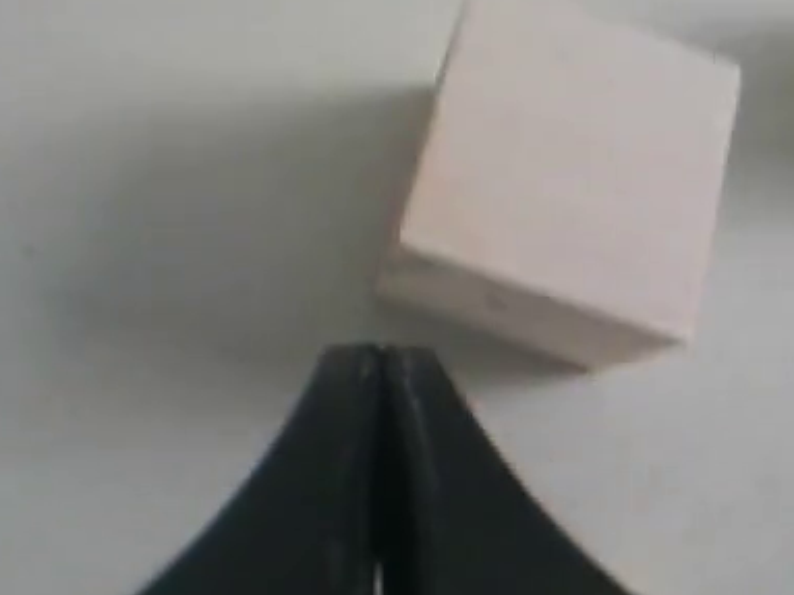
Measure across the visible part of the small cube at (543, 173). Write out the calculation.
Real size ~ 7.9 cm
Edge pixels: (428, 134), (712, 232)
Apparent size = sqrt((712 - 428)**2 + (232 - 134)**2) = 300 px
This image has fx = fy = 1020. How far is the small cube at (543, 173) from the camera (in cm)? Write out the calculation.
Distance = focal length * real size / apparent size = 1020 * 7.9 / 300 = 26.9 cm
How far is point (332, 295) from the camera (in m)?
0.34
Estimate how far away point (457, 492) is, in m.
0.08
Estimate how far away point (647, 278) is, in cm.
26.5
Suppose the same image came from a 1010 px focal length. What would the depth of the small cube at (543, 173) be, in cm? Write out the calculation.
Distance = focal length * real size / apparent size = 1010 * 7.9 / 300 = 26.6 cm
